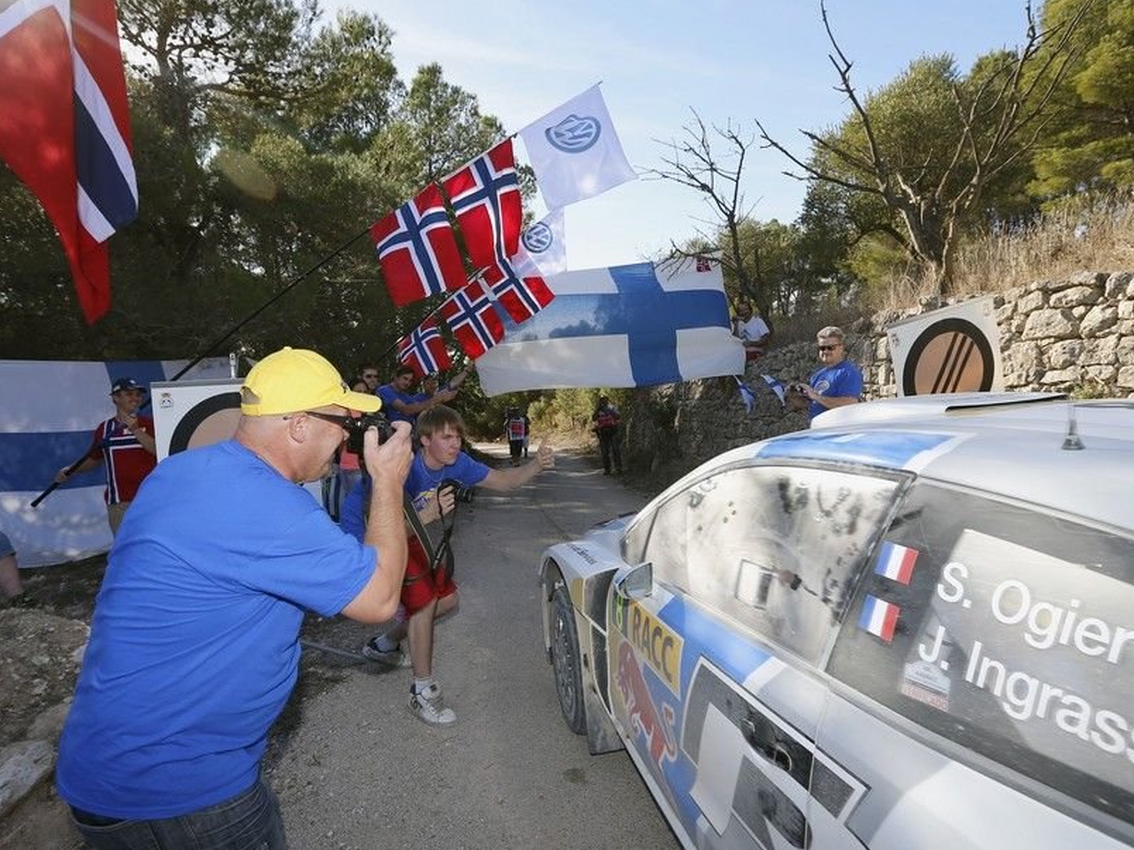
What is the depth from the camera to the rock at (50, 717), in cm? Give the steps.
Opposite edges: (67, 698), (51, 740)
Physical size across the view ≈ 24.5 cm
Apparent size = √((67 - 51)² + (740 - 698)²) = 45 px
Focal length ≈ 610 px
Depth = focal length × physical size / apparent size = 610 × 24.5 / 45 = 332.1 cm
